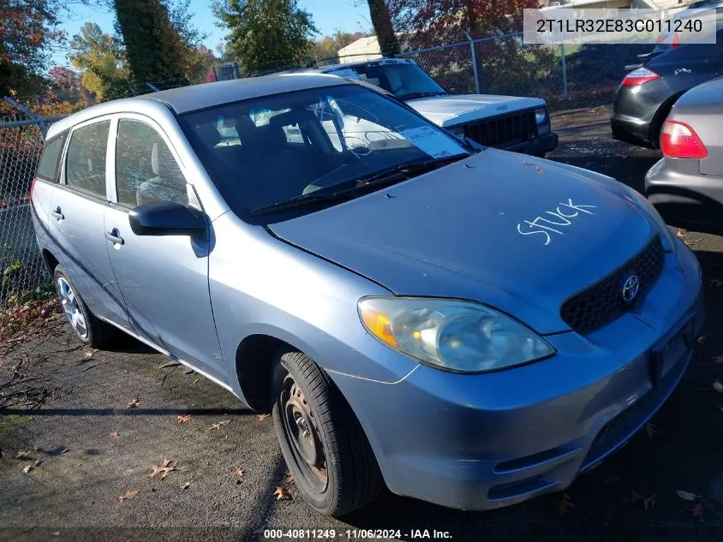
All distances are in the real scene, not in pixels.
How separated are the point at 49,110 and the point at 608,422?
50.2 ft

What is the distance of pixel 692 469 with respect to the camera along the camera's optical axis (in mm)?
2821

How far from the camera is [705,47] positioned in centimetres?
766

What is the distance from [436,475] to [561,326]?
27.5 inches

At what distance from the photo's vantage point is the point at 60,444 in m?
4.07

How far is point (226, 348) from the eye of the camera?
3106 mm

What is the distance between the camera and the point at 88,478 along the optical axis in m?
3.64

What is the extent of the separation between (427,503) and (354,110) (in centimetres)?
235

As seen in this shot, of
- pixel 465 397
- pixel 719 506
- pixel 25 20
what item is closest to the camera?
pixel 465 397

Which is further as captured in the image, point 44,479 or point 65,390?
point 65,390

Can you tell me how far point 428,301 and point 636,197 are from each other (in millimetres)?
1614

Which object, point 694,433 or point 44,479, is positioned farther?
point 44,479

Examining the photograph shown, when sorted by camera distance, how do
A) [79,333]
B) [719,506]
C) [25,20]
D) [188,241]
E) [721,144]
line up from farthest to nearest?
1. [25,20]
2. [79,333]
3. [721,144]
4. [188,241]
5. [719,506]

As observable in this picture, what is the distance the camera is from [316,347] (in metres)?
2.51

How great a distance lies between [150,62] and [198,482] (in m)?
19.8

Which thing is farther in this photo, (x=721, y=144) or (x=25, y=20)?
(x=25, y=20)

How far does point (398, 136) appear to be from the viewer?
3.84 m

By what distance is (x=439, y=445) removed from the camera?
2.26 meters

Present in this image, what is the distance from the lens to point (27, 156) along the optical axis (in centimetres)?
808

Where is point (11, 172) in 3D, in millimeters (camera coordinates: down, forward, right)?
(-1190, 7854, -4228)

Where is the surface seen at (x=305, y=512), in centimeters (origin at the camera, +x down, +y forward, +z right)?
(112, 302, -26)

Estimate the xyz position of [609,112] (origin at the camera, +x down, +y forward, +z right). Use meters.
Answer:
(-3.15, 12.92, 4.93)

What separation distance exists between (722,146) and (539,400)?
111 inches
